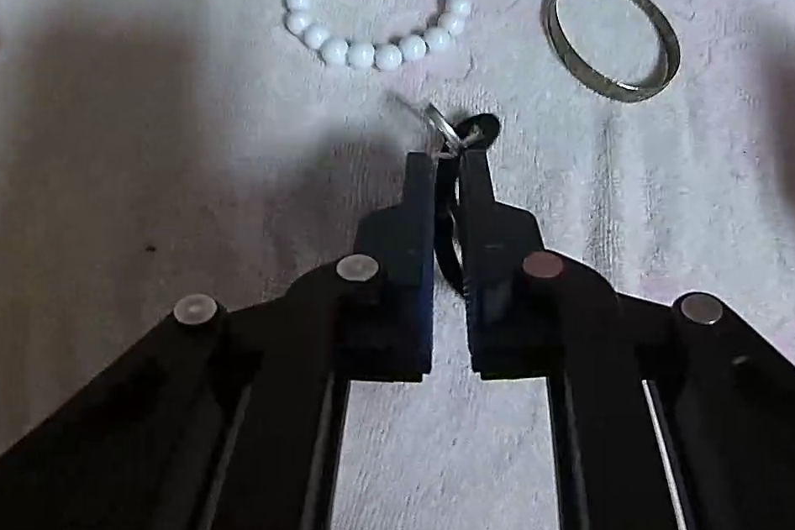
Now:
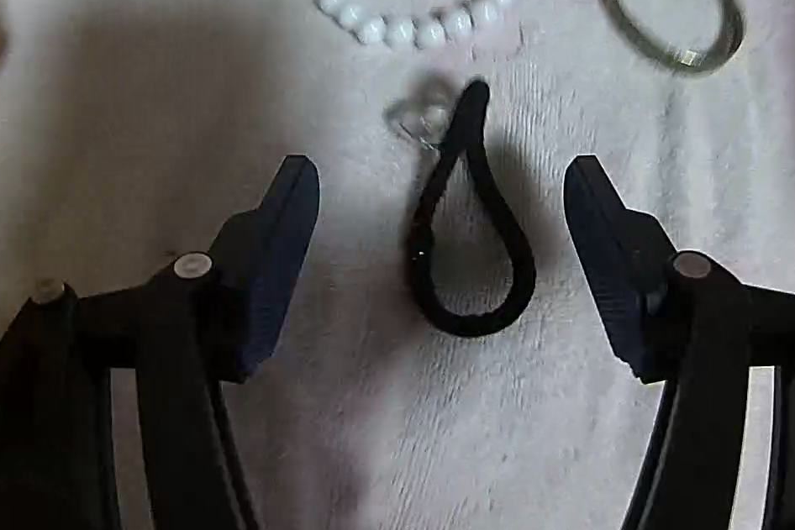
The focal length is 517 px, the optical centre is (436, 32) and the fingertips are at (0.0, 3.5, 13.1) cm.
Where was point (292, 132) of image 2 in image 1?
[258, 146]
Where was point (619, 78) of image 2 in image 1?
[560, 103]
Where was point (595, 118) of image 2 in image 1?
[536, 138]
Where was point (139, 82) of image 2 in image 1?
[119, 92]
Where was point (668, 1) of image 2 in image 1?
[610, 33]
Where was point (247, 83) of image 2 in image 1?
[218, 98]
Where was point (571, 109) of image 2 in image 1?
[515, 130]
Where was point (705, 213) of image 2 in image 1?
[637, 226]
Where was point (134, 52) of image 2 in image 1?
[113, 62]
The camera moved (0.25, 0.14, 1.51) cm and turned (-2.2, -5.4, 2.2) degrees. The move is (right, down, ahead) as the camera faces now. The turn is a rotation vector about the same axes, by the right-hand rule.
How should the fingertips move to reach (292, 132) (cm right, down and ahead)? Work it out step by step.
In image 1: (258, 146)
Lens distortion: too large to triangulate
Depth ≈ 13.7 cm
Right of the camera ≈ -4.0 cm
Down from the camera ≈ 2.8 cm
Offset = (right, down, depth) − fingertips = (-4.0, 2.8, 13.7) − (0.0, 3.5, 13.1) = (-4.0, -0.7, 0.6) cm
If I closed now, would that point be between the fingertips? maybe
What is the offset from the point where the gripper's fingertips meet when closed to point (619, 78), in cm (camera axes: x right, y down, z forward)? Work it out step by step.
In image 1: (560, 103)
Lens distortion: small
Without the rotation = (560, 103) rotated by (2.2, 5.4, -2.2) degrees = (615, 79)
Shift in x = 615 − 619 = -4 px, too small to triangulate
Depth ≈ 16.3 cm
Right of the camera ≈ 6.1 cm
Down from the camera ≈ 1.5 cm
Offset = (right, down, depth) − fingertips = (6.1, 1.5, 16.3) − (0.0, 3.5, 13.1) = (6.1, -2.0, 3.2) cm
If I closed now, would that point be between the fingertips? no
